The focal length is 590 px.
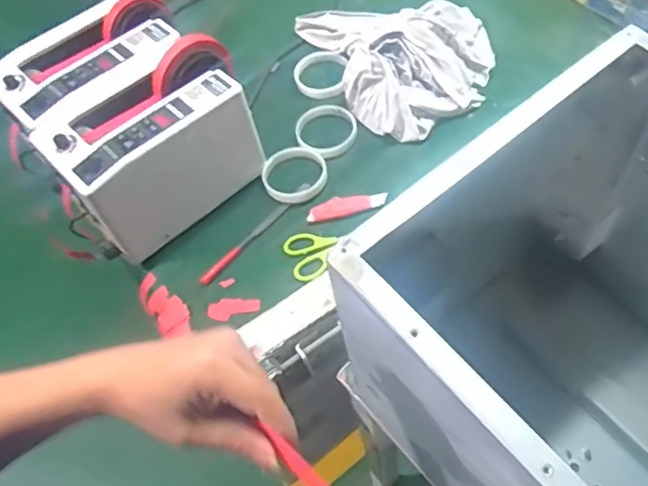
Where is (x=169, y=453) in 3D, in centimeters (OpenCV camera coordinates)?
(-34.4, 47.5, 139.6)

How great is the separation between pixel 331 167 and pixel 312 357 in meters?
0.255

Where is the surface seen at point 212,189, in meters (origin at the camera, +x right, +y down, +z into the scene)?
(-0.135, -0.066, 0.742)

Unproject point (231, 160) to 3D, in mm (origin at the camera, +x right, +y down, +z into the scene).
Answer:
(-111, -100, 730)

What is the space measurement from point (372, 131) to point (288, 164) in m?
0.123

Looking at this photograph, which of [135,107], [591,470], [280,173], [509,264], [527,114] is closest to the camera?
[527,114]

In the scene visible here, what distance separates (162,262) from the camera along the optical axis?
2.432 ft

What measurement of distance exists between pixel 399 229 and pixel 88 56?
1.785 feet

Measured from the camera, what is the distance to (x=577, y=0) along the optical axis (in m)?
0.912

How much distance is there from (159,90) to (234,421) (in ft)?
1.540

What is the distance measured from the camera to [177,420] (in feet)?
1.082

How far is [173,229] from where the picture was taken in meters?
0.739

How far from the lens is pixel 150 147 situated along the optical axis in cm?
64.9

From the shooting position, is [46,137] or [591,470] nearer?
[591,470]

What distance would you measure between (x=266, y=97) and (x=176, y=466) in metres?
0.924

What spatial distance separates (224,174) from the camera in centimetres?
74.0

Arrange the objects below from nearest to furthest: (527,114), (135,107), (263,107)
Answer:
(527,114) → (135,107) → (263,107)

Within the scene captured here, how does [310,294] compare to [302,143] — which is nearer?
[310,294]

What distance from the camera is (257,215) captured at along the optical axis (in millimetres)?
750

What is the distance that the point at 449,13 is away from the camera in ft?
2.884

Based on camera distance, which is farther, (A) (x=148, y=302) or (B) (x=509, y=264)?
(A) (x=148, y=302)

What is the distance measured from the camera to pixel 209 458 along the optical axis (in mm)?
1404

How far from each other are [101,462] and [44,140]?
940mm
